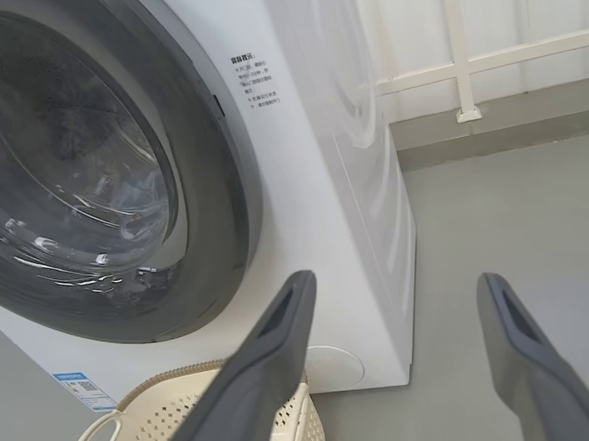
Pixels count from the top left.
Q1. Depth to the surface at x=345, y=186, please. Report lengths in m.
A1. I'd say 0.434 m.

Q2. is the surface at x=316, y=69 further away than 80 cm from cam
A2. no

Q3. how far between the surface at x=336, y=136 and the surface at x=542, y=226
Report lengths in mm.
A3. Just about 520 mm.

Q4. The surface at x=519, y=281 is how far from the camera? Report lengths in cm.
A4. It's about 62.6 cm away.

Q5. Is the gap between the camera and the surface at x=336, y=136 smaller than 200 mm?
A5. no

